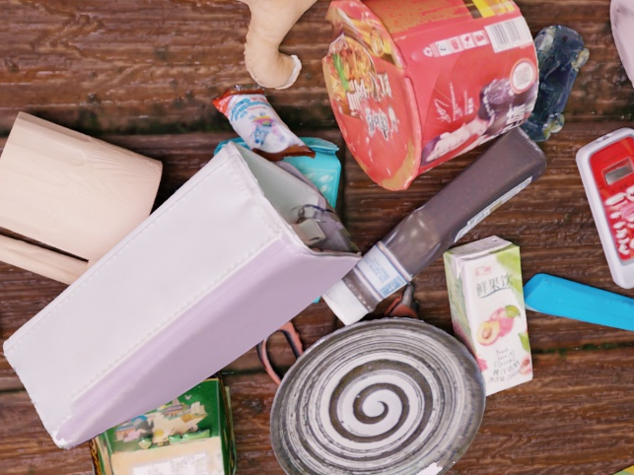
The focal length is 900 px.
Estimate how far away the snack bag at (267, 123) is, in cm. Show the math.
Edges: (213, 100), (313, 155)
Actual span ≈ 8.1 cm
Apparent span = √((313 − 213)² + (155 − 100)²) = 114 px
Distance = focal length × actual span / apparent span = 900 × 8.1 / 114 = 63.9 cm
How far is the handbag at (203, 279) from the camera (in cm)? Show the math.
Edges: (38, 417), (314, 186)
Actual span ≈ 23.2 cm
Apparent span = √((314 − 38)² + (417 − 186)²) = 360 px
Distance = focal length × actual span / apparent span = 900 × 23.2 / 360 = 58.0 cm
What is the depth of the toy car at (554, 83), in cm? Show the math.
Edges: (562, 25), (544, 140)
Actual span ≈ 9.1 cm
Apparent span = √((562 − 544)² + (140 − 25)²) = 116 px
Distance = focal length × actual span / apparent span = 900 × 9.1 / 116 = 70.6 cm
